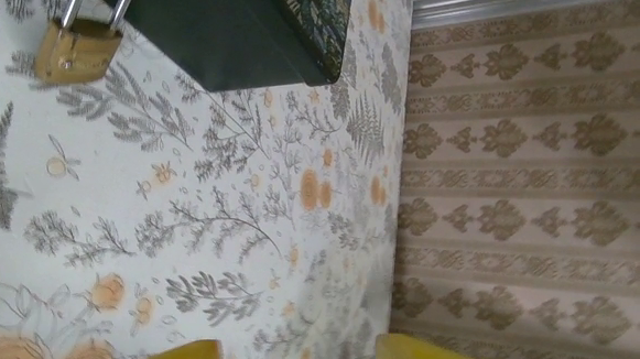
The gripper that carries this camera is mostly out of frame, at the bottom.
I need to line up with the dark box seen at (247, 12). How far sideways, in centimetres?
Left 2.2 centimetres
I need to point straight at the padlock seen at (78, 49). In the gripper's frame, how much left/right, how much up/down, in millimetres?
Left 86 millimetres; up 52 millimetres
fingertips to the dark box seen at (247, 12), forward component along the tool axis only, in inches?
5.5 inches
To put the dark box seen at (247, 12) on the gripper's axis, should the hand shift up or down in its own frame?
Up
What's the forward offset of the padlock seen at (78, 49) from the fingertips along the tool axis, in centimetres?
10.8 centimetres
